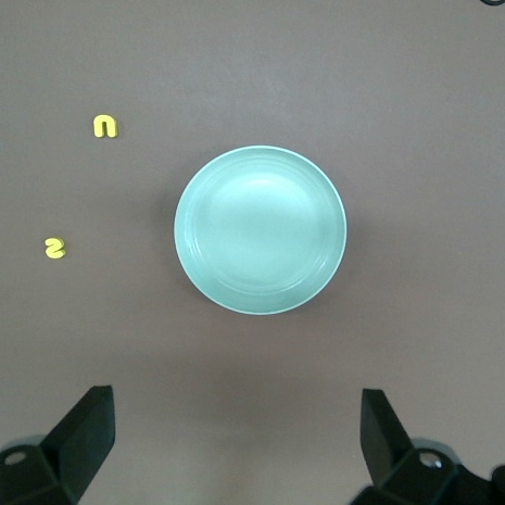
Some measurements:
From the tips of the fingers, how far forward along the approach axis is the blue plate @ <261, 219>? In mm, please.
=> approx. 346 mm
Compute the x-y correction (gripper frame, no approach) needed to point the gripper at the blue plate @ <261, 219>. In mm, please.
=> right 4 mm, up 51 mm
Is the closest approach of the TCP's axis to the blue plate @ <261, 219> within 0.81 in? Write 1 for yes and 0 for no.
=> 0
